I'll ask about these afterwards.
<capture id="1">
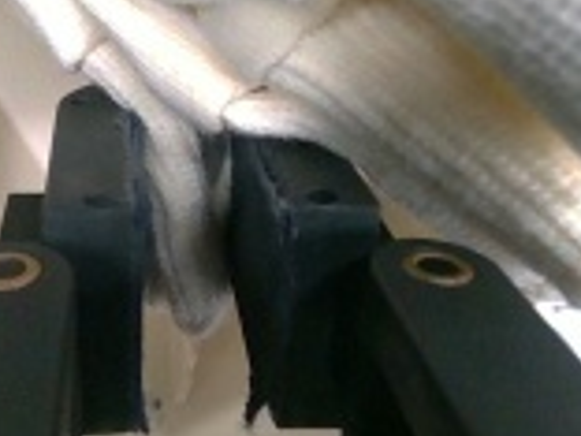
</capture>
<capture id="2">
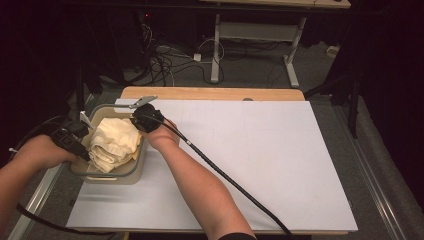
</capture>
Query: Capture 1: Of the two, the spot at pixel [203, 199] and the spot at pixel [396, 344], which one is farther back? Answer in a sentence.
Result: The spot at pixel [203, 199] is further.
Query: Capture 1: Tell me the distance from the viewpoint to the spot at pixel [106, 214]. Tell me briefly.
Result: Depth: 7.9 cm.
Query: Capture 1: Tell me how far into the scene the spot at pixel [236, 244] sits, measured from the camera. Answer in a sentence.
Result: The camera is 10.0 cm from the spot at pixel [236, 244].
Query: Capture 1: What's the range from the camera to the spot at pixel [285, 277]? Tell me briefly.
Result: Close to 8.4 cm.
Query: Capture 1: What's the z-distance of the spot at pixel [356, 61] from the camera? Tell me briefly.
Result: Roughly 8.5 cm from the viewpoint.
